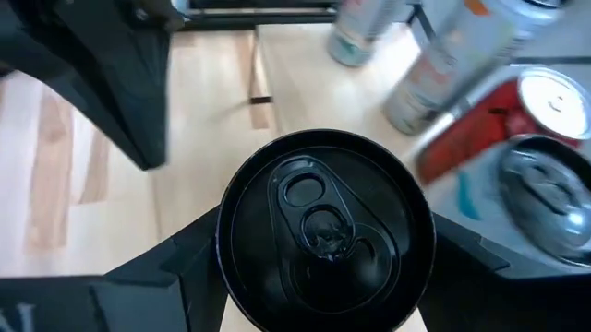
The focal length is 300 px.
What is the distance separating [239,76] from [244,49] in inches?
2.33

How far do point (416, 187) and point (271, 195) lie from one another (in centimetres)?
3.9

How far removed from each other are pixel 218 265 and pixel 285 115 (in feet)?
0.772

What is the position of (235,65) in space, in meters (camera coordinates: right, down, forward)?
(-0.096, -0.163, 0.498)

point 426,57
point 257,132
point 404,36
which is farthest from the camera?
point 257,132

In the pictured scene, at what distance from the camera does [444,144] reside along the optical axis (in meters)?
0.250

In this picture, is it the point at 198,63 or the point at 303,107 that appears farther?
the point at 198,63

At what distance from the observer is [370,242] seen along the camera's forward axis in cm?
7.7

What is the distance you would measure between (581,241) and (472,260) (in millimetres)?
82

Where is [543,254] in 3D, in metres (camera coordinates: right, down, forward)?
(0.090, 0.033, 0.107)

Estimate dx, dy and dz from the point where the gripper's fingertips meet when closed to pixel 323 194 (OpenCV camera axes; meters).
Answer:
(-0.003, -0.011, -0.028)

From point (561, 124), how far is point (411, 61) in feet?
0.663

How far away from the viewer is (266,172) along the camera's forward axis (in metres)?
0.086

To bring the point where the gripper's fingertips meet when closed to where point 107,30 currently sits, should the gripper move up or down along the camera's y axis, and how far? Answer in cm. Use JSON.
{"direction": "up", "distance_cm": 7.2}

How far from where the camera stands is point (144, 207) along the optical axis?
0.379 meters

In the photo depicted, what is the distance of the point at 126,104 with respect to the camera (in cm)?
13.7

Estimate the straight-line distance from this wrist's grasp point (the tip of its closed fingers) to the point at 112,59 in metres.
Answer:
0.110

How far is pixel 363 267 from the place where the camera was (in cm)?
7.6

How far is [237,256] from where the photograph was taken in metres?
0.080

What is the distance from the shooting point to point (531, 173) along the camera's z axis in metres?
0.122

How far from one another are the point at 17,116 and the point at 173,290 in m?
0.499

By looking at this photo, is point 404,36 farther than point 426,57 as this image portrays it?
Yes

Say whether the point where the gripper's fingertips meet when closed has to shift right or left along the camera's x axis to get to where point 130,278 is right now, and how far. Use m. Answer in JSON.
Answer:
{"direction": "left", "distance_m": 0.041}

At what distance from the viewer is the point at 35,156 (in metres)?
0.383

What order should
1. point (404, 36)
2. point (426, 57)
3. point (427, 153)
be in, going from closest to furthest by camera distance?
point (426, 57) < point (427, 153) < point (404, 36)

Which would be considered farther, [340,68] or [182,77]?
[182,77]

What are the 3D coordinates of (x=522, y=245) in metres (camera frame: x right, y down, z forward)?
(0.082, 0.029, 0.107)
